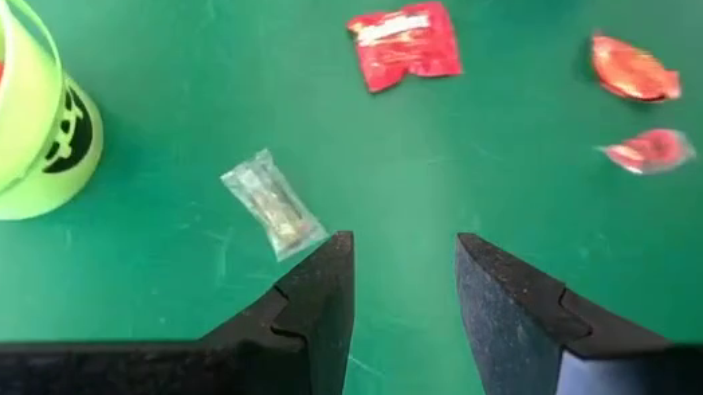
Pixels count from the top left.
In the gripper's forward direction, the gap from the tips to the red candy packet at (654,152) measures 8.7 inches.
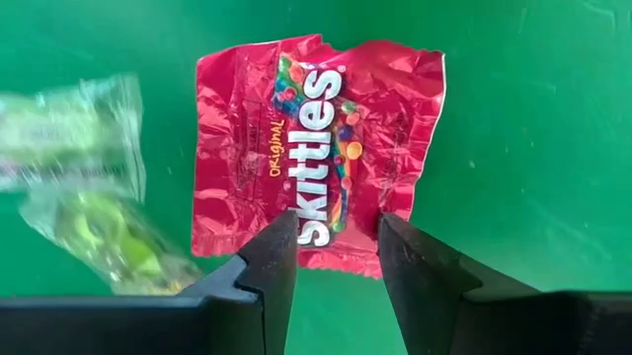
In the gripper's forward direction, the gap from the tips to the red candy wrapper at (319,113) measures 0.4 inches.
